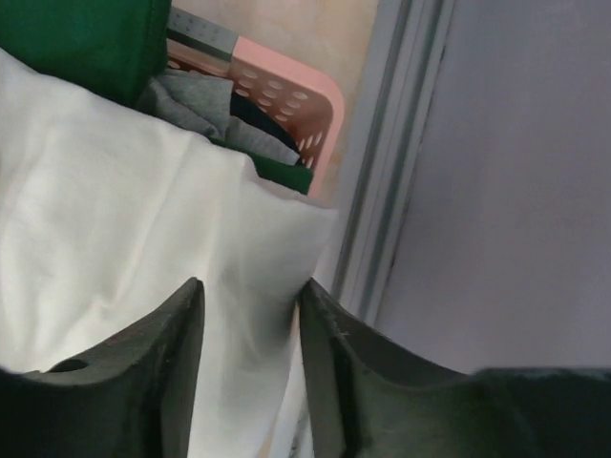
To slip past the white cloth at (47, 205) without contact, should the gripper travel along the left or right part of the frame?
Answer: right
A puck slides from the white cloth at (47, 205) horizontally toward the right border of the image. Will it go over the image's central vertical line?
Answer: yes
